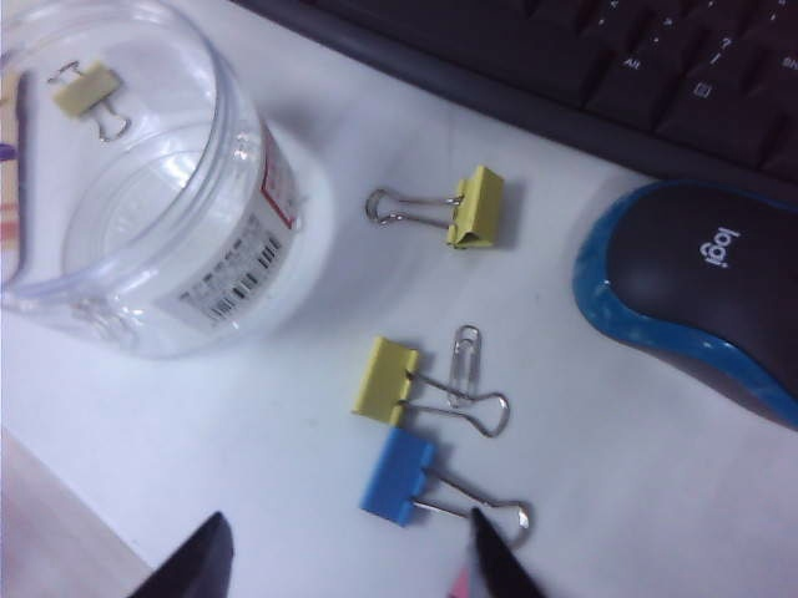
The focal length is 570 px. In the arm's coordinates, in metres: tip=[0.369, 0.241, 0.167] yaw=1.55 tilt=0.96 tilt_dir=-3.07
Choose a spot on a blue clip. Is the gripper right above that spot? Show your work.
Blue clip: at (400, 475)
Going straight down, the gripper lands at: (414, 529)
Offset right in the picture ≈ -0.004 m
Offset up in the picture ≈ 0.015 m
Picture right, in the arm's axes = (cos(yaw), sin(yaw)) = (cos(1.55), sin(1.55)) = (0.021, 1.000)
Picture up, in the arm's axes = (-sin(yaw), cos(yaw)) = (-1.000, 0.021)
Move = offset right × picture right + offset up × picture up = -0.004 × (0.021, 1.000) + 0.015 × (-1.000, 0.021) = (-0.015, -0.004) m
Goal = tip + move = (0.369, 0.241) + (-0.015, -0.004) = (0.354, 0.237) m
Distance to move = √((-0.015)² + (-0.004)²) = 0.016 m
Lined up (within 0.02 m)? 0.016 < 0.02, so yes
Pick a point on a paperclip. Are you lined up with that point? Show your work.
Paperclip: at (466, 361)
Going straight down, the gripper lands at: (414, 529)
Offset right in the picture ≈ 0.017 m
Offset up in the picture ≈ 0.051 m
Picture right, in the arm's axes = (cos(yaw), sin(yaw)) = (cos(1.55), sin(1.55)) = (0.021, 1.000)
Picture up, in the arm's axes = (-sin(yaw), cos(yaw)) = (-1.000, 0.021)
Move = offset right × picture right + offset up × picture up = 0.017 × (0.021, 1.000) + 0.051 × (-1.000, 0.021) = (-0.051, 0.018) m
Goal = tip + move = (0.369, 0.241) + (-0.051, 0.018) = (0.318, 0.259) m
Distance to move = √((-0.051)² + 0.018²) = 0.054 m
Lined up (within 0.02 m)? 0.054 ≥ 0.02, so no
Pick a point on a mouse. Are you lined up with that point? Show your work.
Mouse: at (698, 299)
Going straight down, the gripper lands at: (414, 529)
Offset right in the picture ≈ 0.078 m
Offset up in the picture ≈ 0.056 m
Picture right, in the arm's axes = (cos(yaw), sin(yaw)) = (cos(1.55), sin(1.55)) = (0.021, 1.000)
Picture up, in the arm's axes = (-sin(yaw), cos(yaw)) = (-1.000, 0.021)
Move = offset right × picture right + offset up × picture up = 0.078 × (0.021, 1.000) + 0.056 × (-1.000, 0.021) = (-0.054, 0.079) m
Goal = tip + move = (0.369, 0.241) + (-0.054, 0.079) = (0.315, 0.320) m
Distance to move = √((-0.054)² + 0.079²) = 0.096 m
Lined up (within 0.02 m)? 0.096 ≥ 0.02, so no
